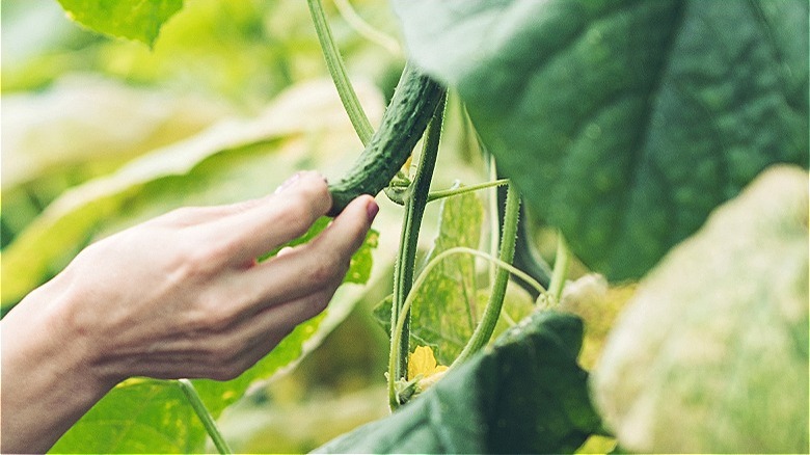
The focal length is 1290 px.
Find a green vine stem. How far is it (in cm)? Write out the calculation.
Position in the image: (410, 251)
Edges: (392, 407), (444, 96)
Size in the image = √((444 − 392)² + (407 − 96)²) = 315 px
Actual size ≈ 16.8 cm
Depth = focal length × actual size ÷ size in the image = 1290 × 16.8 ÷ 315 = 68.8 cm
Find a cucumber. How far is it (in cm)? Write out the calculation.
Position in the image: (390, 138)
Edges: (335, 215), (430, 79)
Size in the image = √((430 − 335)² + (215 − 79)²) = 166 px
Actual size ≈ 8.4 cm
Depth = focal length × actual size ÷ size in the image = 1290 × 8.4 ÷ 166 = 65.3 cm
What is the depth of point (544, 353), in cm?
63.9
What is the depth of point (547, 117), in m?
0.515
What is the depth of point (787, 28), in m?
0.533
